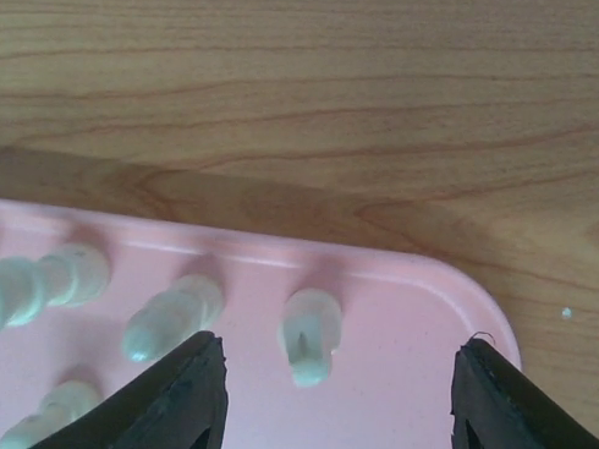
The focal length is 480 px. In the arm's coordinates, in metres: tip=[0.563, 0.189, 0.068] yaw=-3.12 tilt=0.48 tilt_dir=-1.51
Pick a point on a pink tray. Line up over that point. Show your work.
Pink tray: at (405, 427)
Where the gripper would land: (347, 314)
Error right in the image ≈ 0.017 m
Error up in the image ≈ -0.033 m
Image right, in the arm's axes = (cos(yaw), sin(yaw)) = (cos(-3.12), sin(-3.12)) = (-1.000, -0.022)
Image up, in the arm's axes = (-sin(yaw), cos(yaw)) = (0.022, -1.000)
Move = error right · image right + error up · image up = 0.017 · (-1.000, -0.022) + (-0.033) · (0.022, -1.000) = (-0.018, 0.033) m
New position = tip + move = (0.563, 0.189) + (-0.018, 0.033) = (0.545, 0.222) m
Distance to move = √((-0.018)² + 0.033²) = 0.038 m
Lined up already (within 0.02 m)? 0.038 ≥ 0.02, so no
